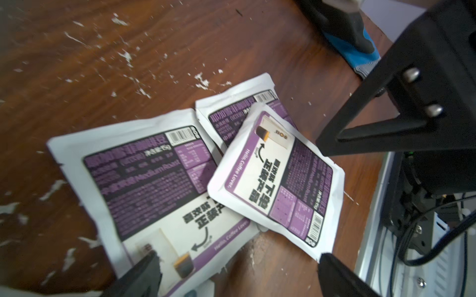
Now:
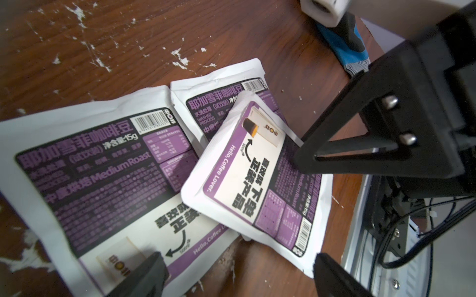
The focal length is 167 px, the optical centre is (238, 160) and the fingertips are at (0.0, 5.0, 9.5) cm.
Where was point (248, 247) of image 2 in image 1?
[265, 238]
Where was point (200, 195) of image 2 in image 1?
[223, 190]
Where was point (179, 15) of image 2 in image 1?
[199, 45]
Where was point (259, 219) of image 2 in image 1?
[273, 211]
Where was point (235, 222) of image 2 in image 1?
[253, 213]
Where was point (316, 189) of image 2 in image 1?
[327, 186]
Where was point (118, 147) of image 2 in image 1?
[155, 155]
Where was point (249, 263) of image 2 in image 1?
[266, 252]
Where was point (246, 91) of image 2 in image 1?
[258, 102]
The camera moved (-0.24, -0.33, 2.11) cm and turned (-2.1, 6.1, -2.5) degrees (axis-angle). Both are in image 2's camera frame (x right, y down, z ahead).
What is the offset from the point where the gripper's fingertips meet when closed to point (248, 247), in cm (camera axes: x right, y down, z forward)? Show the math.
Match in image 1: (265, 238)
Lens distortion: small, but non-square pixels can throw off triangulation
Depth ≈ 12.8 cm
Right of the camera ≈ 0.8 cm
Down from the camera ≈ 6.2 cm
Offset = (right, down, depth) - fingertips = (0.8, 6.2, 12.8) - (0.0, 5.0, 9.5) = (0.8, 1.2, 3.3) cm
Between the fingers? no
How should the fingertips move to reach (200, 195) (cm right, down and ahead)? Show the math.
Match in image 1: (223, 190)
Lens distortion: small, but non-square pixels can throw off triangulation
Depth ≈ 10.0 cm
Right of the camera ≈ -2.2 cm
Down from the camera ≈ 1.9 cm
Offset = (right, down, depth) - fingertips = (-2.2, 1.9, 10.0) - (0.0, 5.0, 9.5) = (-2.2, -3.1, 0.5) cm
Between the fingers? no
